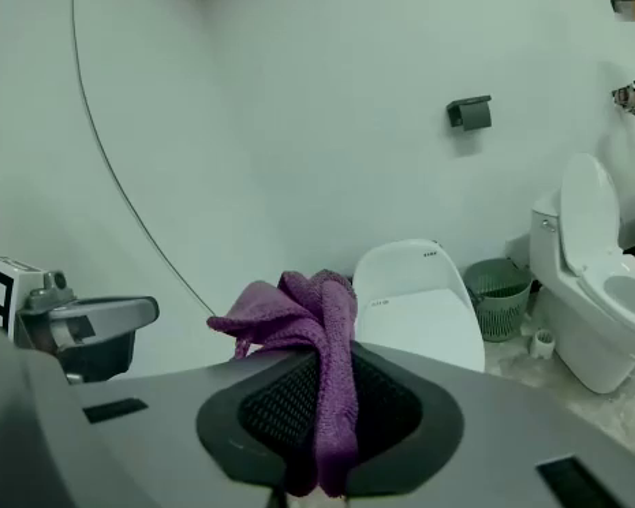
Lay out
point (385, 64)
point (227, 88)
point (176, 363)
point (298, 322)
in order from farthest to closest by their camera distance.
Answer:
point (227, 88) → point (385, 64) → point (176, 363) → point (298, 322)

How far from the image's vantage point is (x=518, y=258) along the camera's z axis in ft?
2.767

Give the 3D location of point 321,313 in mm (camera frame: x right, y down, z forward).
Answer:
(2, 32, 111)

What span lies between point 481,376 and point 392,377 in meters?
0.035

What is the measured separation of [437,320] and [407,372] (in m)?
0.619

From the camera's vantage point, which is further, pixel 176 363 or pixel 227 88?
pixel 227 88

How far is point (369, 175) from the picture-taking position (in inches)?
36.99

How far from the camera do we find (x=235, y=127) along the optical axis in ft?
3.245

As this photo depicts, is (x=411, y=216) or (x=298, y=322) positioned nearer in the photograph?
(x=298, y=322)

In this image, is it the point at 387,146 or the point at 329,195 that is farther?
the point at 329,195

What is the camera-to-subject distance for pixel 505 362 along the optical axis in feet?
2.198

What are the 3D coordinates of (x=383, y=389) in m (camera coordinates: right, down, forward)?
(0.026, 0.057, 0.076)

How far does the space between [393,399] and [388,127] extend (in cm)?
102.6

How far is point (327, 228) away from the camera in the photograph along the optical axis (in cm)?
112.8

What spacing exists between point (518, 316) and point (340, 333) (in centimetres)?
112.2

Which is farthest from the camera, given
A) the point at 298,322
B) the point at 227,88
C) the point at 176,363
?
the point at 227,88

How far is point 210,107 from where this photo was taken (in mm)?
833

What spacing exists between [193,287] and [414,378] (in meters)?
0.775

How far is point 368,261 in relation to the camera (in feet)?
2.572

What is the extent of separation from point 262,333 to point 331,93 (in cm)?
107.8

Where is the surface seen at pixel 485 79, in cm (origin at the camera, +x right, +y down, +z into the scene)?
(75.2, -78.2, 56.7)

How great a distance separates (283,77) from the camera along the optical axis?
0.837 meters

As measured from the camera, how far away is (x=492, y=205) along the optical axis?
80.0cm
